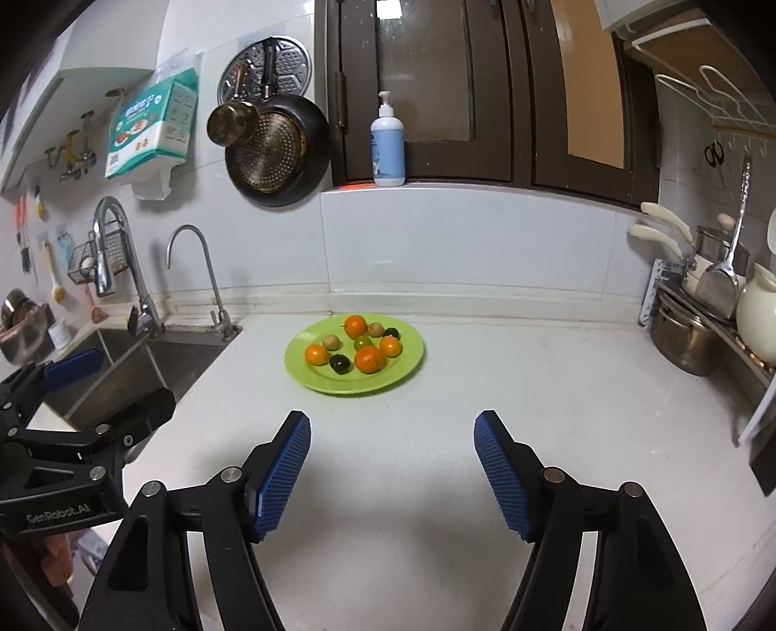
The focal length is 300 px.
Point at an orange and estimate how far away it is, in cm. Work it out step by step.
Pixel: (370, 360)
Opposite edges: (356, 366), (383, 353)
Span in pixels = √((383 - 356)² + (366 - 353)²) = 30 px
True span ≈ 4.2 cm
Depth = focal length · true span / span in pixels = 300 · 4.2 / 30 = 42.0 cm
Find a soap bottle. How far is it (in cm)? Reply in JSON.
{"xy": [386, 130], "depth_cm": 42.9}
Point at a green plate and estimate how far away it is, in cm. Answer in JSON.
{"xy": [319, 377], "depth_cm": 41.3}
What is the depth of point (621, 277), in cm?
50.0
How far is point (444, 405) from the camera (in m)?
0.38
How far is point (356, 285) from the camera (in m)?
0.59
